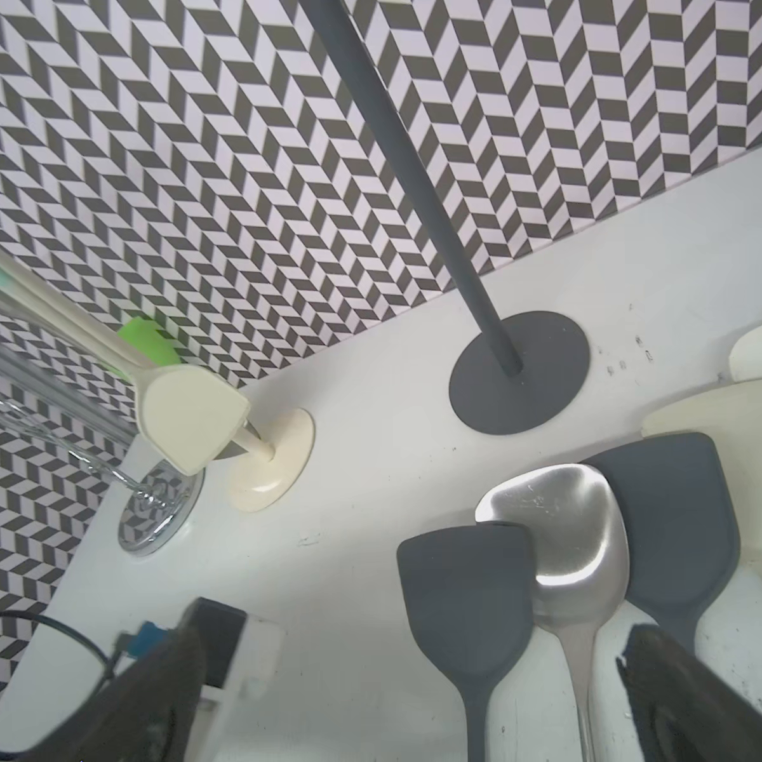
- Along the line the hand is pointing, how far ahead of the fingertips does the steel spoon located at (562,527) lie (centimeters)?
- 15.2 centimeters
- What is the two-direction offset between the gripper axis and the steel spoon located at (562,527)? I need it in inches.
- Right by 4.5 inches and down by 4.3 inches
